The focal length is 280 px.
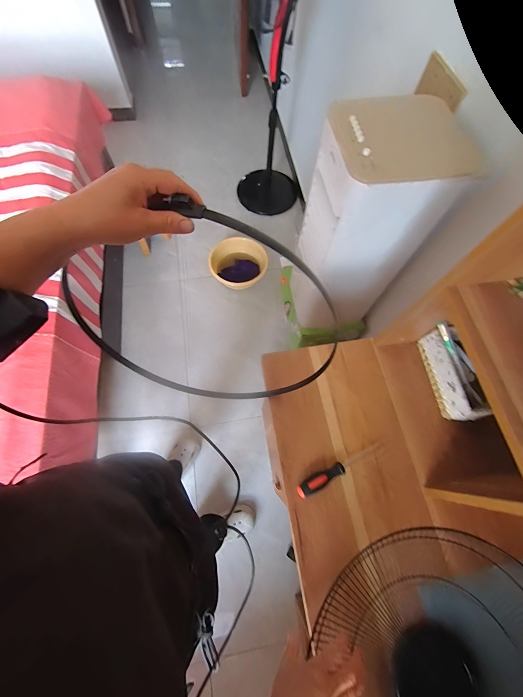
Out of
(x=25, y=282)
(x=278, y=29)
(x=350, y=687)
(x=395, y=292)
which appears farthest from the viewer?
(x=278, y=29)

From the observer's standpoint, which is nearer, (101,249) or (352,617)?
(352,617)

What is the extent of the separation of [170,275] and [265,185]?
84.0cm

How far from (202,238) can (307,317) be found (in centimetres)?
83.6

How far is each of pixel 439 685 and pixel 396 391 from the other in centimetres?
49.7

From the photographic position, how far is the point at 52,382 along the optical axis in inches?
32.74

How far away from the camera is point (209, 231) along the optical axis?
1.565 meters

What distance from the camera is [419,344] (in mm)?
656

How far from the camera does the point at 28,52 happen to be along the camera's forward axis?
1607 millimetres

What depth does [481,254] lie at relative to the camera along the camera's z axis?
36.9cm

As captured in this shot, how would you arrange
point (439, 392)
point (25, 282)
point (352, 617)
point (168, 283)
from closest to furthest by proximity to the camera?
point (25, 282) < point (352, 617) < point (439, 392) < point (168, 283)

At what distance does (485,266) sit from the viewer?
15.66 inches

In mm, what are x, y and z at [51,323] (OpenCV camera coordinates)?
(-640, -75, 867)

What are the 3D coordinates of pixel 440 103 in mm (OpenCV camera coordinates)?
(409, -561, 649)

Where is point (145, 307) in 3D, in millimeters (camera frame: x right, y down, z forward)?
(-604, -212, 1478)

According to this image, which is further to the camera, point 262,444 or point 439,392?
point 262,444

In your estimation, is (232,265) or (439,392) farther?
(232,265)

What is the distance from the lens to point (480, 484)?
53.4 cm

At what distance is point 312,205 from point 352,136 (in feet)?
0.851

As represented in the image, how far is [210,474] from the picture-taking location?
124.5 centimetres

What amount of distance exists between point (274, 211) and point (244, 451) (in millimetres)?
1426

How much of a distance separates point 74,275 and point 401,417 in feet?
3.878

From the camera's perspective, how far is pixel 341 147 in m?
0.592
